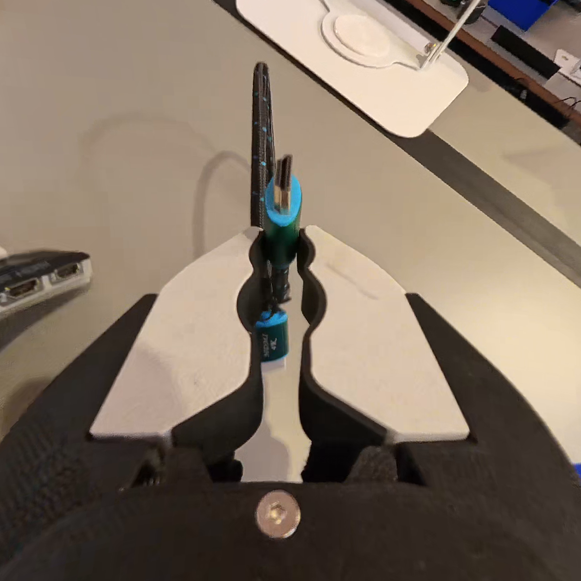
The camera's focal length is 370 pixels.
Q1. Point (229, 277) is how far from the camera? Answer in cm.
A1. Close to 10.1 centimeters.

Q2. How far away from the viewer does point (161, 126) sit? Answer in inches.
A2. Roughly 10.5 inches.

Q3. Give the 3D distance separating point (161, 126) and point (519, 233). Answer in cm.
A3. Roughly 31.3 centimeters in a straight line.

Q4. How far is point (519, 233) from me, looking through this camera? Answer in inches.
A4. Approximately 12.9 inches.

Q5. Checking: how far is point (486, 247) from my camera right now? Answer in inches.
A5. Point (486, 247) sits about 12.3 inches away.

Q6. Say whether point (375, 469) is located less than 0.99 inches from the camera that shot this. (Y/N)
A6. N.

